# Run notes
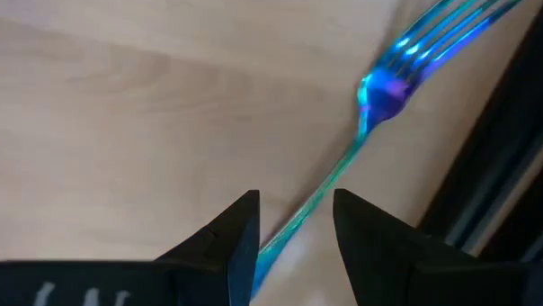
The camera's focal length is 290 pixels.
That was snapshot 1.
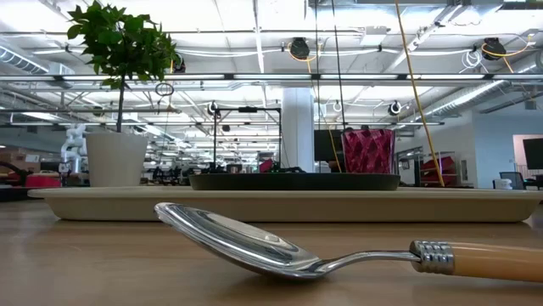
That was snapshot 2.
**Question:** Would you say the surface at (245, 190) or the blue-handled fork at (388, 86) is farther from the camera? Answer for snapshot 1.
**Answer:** the surface at (245, 190)

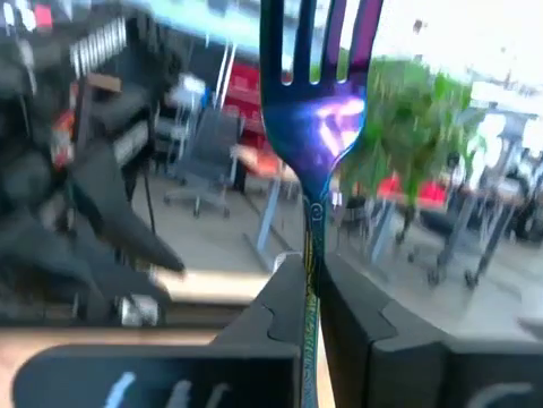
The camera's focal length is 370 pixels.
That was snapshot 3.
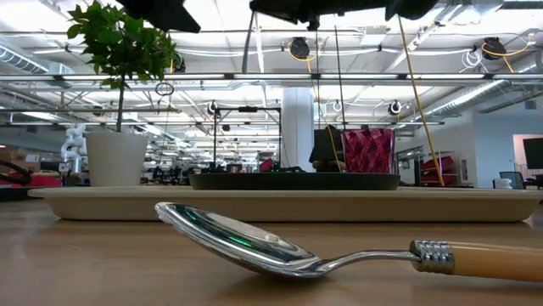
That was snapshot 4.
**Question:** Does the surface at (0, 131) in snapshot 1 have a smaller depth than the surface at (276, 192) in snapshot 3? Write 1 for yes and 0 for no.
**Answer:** 1

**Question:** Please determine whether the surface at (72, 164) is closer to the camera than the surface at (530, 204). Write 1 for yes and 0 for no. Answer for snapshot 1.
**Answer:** 1

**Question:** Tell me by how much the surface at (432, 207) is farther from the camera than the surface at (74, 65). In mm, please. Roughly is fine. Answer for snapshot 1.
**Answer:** approx. 52 mm

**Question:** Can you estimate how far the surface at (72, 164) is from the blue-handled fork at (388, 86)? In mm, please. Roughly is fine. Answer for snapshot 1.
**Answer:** approx. 152 mm

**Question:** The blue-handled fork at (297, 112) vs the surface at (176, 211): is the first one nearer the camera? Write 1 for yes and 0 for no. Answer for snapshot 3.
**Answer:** 1

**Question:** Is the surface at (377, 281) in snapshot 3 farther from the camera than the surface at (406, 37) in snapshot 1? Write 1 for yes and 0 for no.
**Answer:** 1

